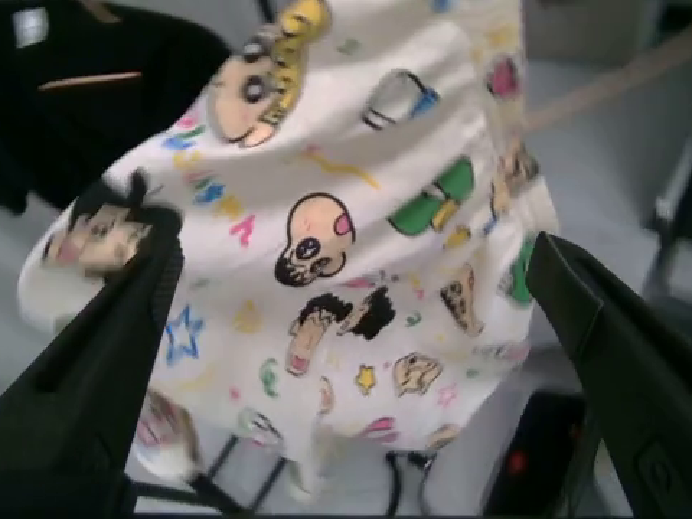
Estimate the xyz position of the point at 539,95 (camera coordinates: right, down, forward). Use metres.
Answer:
(0.610, -0.518, 1.517)

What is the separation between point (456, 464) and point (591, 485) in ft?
1.422

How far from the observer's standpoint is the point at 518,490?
0.765 metres

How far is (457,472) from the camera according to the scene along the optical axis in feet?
2.616

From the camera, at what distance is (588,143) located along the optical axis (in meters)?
1.383

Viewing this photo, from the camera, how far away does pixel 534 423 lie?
2.660 ft

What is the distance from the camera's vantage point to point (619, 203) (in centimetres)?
126.4

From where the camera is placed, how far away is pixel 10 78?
0.468 m

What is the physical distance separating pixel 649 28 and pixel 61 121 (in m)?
1.555

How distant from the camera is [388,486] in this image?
40.98 inches

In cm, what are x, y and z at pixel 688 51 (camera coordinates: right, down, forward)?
(103.0, -62.9, 146.9)

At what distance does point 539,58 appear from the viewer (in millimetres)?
1597

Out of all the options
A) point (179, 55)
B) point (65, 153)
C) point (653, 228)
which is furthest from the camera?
point (653, 228)

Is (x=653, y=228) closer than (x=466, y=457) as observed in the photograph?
No

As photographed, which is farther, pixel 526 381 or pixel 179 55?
pixel 526 381

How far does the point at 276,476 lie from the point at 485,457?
530 millimetres

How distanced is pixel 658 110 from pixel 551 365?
3.178 ft

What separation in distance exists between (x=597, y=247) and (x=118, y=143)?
3.691ft

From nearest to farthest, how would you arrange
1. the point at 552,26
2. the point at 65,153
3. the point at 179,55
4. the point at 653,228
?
the point at 179,55, the point at 65,153, the point at 653,228, the point at 552,26

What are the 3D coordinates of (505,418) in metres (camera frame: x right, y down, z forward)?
(0.273, 0.275, 0.823)

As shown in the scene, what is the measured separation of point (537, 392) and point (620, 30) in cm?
117.8

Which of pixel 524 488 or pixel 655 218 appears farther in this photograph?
pixel 655 218

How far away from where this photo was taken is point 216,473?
1.134 metres
